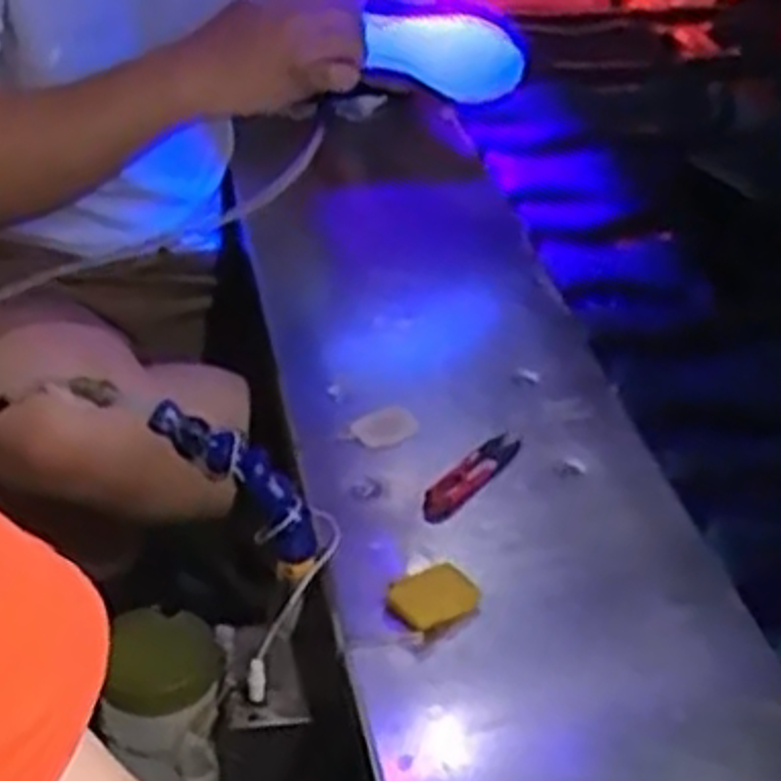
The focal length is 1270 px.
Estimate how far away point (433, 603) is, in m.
0.725
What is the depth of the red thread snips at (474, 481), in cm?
83.6
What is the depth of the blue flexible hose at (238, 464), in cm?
73.0
